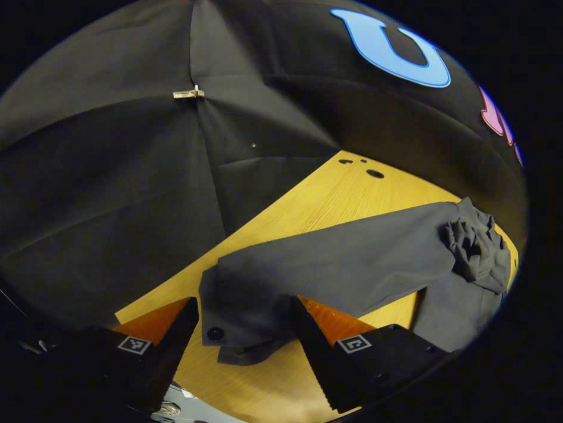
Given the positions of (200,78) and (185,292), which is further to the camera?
(200,78)

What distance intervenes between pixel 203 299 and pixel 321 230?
18.7 cm

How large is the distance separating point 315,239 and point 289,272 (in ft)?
0.224

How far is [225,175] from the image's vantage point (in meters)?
0.608

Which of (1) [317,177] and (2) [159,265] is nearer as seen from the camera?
(1) [317,177]

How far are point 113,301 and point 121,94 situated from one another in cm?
73.3

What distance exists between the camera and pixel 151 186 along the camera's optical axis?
433 millimetres

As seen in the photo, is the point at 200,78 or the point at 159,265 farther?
the point at 159,265

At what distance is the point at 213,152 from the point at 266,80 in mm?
344

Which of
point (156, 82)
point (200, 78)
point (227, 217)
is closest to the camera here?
point (156, 82)

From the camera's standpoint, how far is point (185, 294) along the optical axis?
0.164 metres

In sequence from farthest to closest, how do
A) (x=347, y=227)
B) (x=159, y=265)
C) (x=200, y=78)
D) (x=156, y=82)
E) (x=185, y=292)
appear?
(x=159, y=265) → (x=200, y=78) → (x=156, y=82) → (x=347, y=227) → (x=185, y=292)

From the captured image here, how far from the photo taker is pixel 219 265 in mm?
203

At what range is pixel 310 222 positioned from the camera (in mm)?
301

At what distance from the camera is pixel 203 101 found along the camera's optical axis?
460 mm

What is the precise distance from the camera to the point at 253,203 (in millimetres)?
710

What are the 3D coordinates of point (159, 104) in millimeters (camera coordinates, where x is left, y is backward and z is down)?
(307, -358, -341)

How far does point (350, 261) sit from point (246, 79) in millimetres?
636

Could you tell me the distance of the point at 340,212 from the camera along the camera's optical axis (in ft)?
1.085

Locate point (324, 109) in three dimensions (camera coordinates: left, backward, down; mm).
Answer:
(-155, -520, -368)

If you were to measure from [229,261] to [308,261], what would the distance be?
0.094 m

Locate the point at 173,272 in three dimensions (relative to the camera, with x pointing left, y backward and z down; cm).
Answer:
(37.6, -56.4, 25.3)

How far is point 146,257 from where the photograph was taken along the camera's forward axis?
46.7cm
